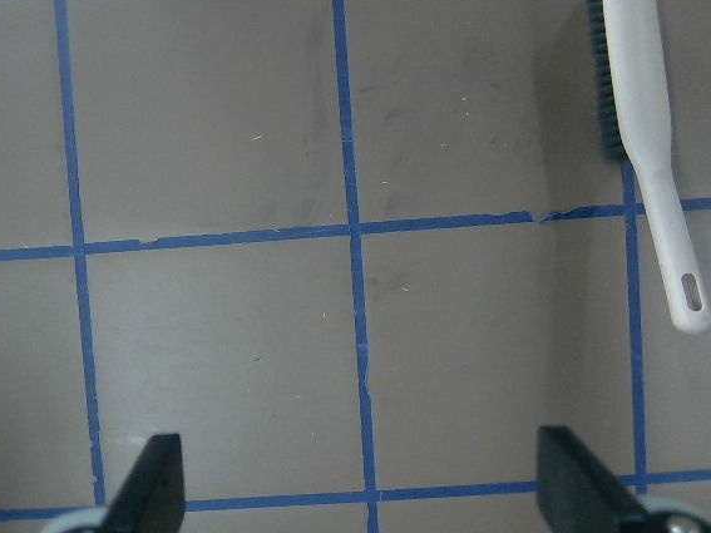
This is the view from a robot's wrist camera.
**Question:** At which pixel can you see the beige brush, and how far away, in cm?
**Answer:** column 643, row 121, 44.4 cm

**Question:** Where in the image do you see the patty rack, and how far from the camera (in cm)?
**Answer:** I don't see any patty rack in this image.

